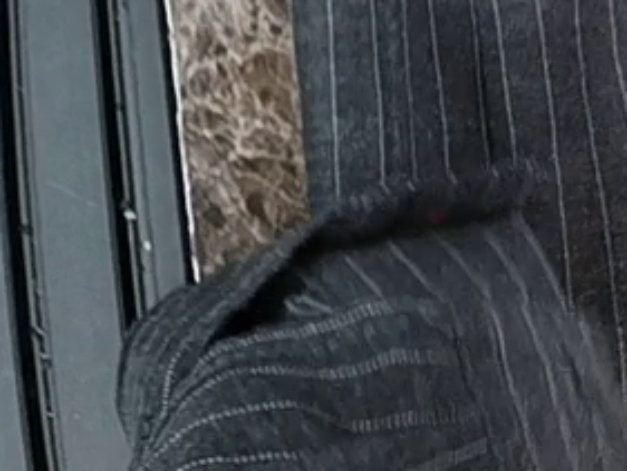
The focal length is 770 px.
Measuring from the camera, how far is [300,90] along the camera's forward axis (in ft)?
0.65

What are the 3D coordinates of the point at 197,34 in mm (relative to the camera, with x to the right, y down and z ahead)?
(-31, -54, 198)

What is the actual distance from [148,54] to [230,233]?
53 mm

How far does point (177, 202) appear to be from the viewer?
0.638ft

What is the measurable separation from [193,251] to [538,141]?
94 millimetres

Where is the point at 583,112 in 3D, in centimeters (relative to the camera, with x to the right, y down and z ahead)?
(7.2, -3.1, 19.4)

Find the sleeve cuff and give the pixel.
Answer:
[400,414]

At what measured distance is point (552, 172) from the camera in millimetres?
193

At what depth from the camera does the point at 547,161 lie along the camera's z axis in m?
0.19

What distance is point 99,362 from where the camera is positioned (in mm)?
189

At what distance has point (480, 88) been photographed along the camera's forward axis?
0.19 m

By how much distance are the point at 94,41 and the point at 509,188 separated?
11.6 cm

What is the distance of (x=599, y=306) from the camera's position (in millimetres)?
186

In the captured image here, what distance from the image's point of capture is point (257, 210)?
19.6 centimetres
